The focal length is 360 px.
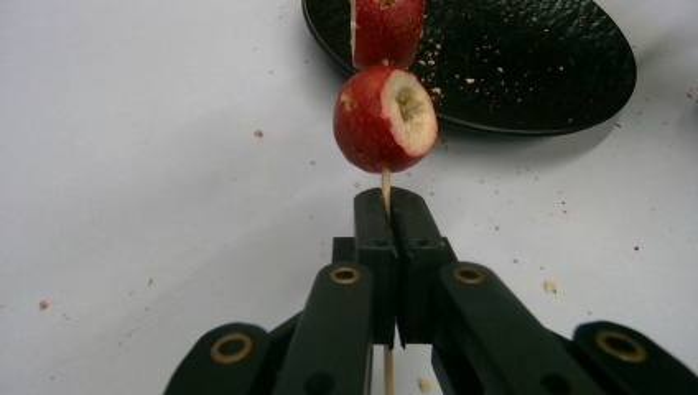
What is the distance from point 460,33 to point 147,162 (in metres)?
0.20

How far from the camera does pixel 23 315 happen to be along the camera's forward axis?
12.3 centimetres

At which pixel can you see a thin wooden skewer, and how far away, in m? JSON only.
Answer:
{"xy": [384, 181], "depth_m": 0.097}

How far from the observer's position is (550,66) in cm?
22.3

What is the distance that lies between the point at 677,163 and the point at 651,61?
0.10 m

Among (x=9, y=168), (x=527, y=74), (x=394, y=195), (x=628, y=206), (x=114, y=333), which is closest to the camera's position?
(x=394, y=195)

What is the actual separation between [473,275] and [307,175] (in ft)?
0.36

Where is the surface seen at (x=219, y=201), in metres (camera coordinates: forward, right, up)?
(0.156, -0.057, -0.002)

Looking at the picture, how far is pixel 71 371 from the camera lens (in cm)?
11.6

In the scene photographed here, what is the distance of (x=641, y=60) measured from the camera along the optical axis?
26.0cm

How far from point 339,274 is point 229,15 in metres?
0.22

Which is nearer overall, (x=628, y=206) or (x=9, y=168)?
(x=9, y=168)

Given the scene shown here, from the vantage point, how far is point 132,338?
0.12 meters

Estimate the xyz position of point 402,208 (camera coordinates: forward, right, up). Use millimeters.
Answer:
(93, 14, -3)

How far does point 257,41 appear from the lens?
0.22 m

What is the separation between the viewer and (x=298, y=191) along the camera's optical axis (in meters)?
0.16

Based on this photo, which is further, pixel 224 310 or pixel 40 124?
pixel 40 124

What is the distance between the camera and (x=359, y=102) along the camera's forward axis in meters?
0.09
